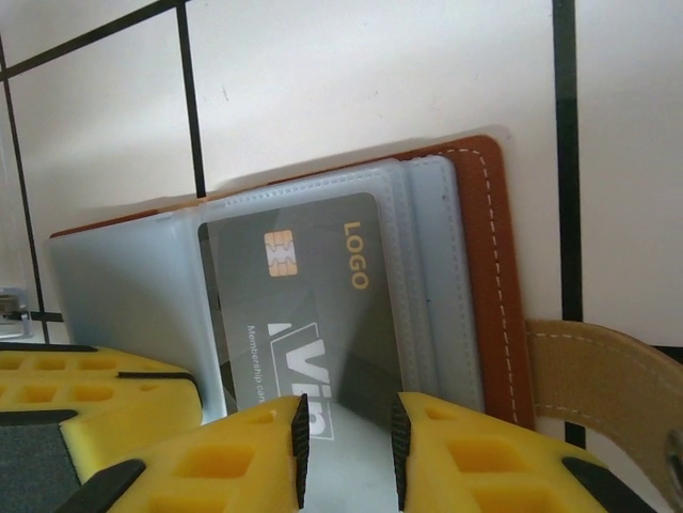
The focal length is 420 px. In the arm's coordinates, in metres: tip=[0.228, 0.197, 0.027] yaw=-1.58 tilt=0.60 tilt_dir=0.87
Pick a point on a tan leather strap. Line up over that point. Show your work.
Tan leather strap: pixel (601, 379)
Going straight down, the gripper lands at: (361, 406)
Error right in the picture ≈ 0.048 m
Error up in the picture ≈ 0.010 m
Picture right, in the arm's axes = (cos(yaw), sin(yaw)) = (cos(-1.58), sin(-1.58)) = (-0.009, -1.000)
Picture up, in the arm's axes = (-sin(yaw), cos(yaw)) = (1.000, -0.009)
Move = error right * picture right + error up * picture up = 0.048 * (-0.009, -1.000) + 0.010 * (1.000, -0.009) = (0.010, -0.048) m
New position = tip + move = (0.228, 0.197) + (0.010, -0.048) = (0.238, 0.149) m
Distance to move = sqrt(0.010^2 + (-0.048)^2) = 0.049 m
Lined up before moving (within 0.02 m)? 0.049 >= 0.02, so no
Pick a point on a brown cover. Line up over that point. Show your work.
Brown cover: pixel (475, 155)
Going straight down, the gripper lands at: (361, 406)
Error right in the picture ≈ 0.023 m
Error up in the picture ≈ 0.056 m
Picture right, in the arm's axes = (cos(yaw), sin(yaw)) = (cos(-1.58), sin(-1.58)) = (-0.009, -1.000)
Picture up, in the arm's axes = (-sin(yaw), cos(yaw)) = (1.000, -0.009)
Move = error right * picture right + error up * picture up = 0.023 * (-0.009, -1.000) + 0.056 * (1.000, -0.009) = (0.056, -0.024) m
New position = tip + move = (0.228, 0.197) + (0.056, -0.024) = (0.284, 0.173) m
Distance to move = sqrt(0.056^2 + (-0.024)^2) = 0.061 m
Lined up before moving (within 0.02 m)? 0.061 >= 0.02, so no
